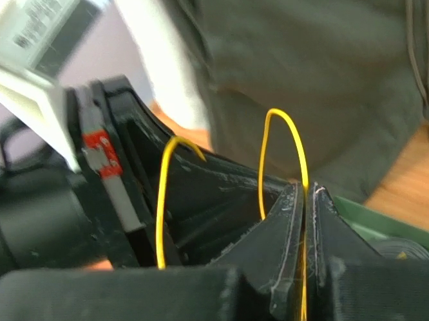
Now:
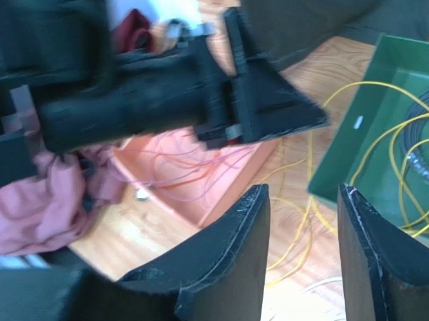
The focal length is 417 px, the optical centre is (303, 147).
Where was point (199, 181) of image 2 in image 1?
hidden
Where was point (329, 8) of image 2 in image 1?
[289, 164]
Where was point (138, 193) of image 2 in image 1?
hidden
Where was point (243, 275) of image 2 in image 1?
on the gripper
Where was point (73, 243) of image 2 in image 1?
out of view
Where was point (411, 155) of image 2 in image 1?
hidden
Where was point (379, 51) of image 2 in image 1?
hidden
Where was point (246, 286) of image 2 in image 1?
on the gripper
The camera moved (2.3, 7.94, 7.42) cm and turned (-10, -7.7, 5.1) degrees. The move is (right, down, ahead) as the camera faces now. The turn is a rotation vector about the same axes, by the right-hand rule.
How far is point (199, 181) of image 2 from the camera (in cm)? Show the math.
Match in image 1: hidden, so can't triangulate
Depth ≈ 52.3 cm
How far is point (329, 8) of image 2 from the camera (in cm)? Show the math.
Match in image 1: (289, 164)
Lens distortion: small
With the camera's turn undone = (289, 164) rotated by (10, 7.7, -5.1) degrees = (344, 89)
Shift in y = 89 − 8 = 81 px
Pixels from centre = 89 − 147 = -58 px
Depth = (focal length × move down − pixels from centre × move ahead) ÷ shift = (417 × 7.94 − (-58) × 7.42) ÷ 81 = (3310.98 − (-430.36)) ÷ 81 = 3741.34 ÷ 81 = 46.2 cm
